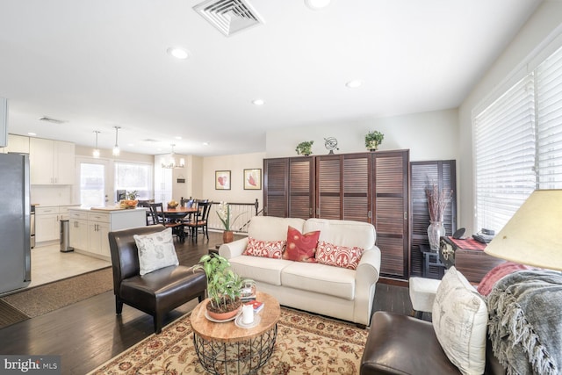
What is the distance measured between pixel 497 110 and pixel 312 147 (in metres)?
2.72

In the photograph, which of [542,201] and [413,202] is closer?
[542,201]

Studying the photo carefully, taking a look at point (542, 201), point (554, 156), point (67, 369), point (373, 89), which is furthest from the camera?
point (373, 89)

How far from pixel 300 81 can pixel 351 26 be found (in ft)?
3.16

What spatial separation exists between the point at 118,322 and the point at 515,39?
436cm

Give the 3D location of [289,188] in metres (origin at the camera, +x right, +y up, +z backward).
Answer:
(0.15, -0.02, -4.16)

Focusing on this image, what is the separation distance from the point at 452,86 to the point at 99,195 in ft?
27.8

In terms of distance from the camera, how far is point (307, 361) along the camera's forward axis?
1.83 metres

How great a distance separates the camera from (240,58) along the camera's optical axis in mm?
2158

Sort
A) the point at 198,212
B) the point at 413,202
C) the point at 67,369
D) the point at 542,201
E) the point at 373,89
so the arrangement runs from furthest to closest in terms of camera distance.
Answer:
the point at 198,212 > the point at 413,202 > the point at 373,89 > the point at 67,369 > the point at 542,201

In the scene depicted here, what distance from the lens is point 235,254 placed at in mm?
3107

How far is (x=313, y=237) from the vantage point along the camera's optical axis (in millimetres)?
2984

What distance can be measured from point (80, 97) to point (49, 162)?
3.92 m

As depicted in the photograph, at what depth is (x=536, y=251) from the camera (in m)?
0.81

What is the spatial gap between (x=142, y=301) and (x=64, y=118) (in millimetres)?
3683

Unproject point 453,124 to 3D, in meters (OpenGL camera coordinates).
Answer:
(2.63, 0.96, -3.55)

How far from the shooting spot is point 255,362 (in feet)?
5.99

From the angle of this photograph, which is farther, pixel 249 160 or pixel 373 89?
pixel 249 160

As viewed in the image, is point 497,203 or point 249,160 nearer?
point 497,203

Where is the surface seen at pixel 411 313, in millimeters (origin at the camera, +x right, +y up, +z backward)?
(1411, -1368, -2523)

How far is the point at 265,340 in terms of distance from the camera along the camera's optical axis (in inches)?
81.0

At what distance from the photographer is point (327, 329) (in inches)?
88.7

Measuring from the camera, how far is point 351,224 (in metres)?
2.99
